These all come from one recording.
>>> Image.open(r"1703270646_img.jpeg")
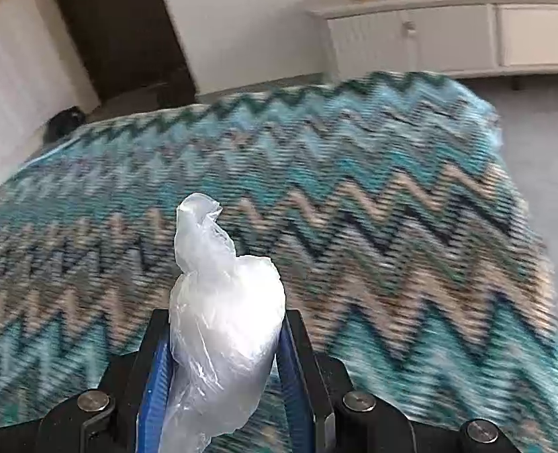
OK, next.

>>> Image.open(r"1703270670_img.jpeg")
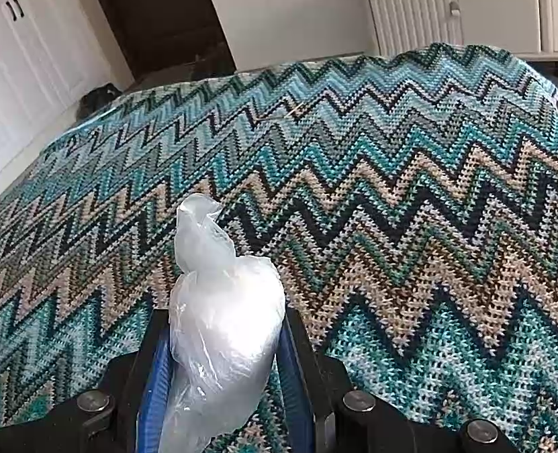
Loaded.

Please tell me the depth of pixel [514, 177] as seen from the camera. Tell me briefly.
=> Maybe 24.6 cm.
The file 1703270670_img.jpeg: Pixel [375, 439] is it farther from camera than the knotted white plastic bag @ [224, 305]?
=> no
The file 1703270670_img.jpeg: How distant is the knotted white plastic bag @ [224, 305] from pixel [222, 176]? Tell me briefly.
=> My estimate is 24.3 cm.
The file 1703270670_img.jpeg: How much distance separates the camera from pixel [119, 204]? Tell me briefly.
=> Depth: 34.8 cm.
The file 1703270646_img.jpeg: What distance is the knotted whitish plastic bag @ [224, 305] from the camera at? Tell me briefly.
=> The camera is 10.6 cm from the knotted whitish plastic bag @ [224, 305].
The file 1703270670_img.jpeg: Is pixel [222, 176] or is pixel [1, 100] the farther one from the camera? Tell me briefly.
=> Probably pixel [1, 100].
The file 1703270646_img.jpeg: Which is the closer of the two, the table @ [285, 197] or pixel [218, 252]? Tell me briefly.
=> Pixel [218, 252] is closest.
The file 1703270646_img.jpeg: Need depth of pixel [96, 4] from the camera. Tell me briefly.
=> That's 209.2 cm.
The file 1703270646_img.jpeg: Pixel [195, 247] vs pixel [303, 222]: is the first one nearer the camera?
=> yes
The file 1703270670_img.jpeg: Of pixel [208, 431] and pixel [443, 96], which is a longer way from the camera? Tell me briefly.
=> Pixel [443, 96] is deeper.
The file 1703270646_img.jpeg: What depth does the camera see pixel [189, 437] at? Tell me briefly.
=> Around 11.1 cm.
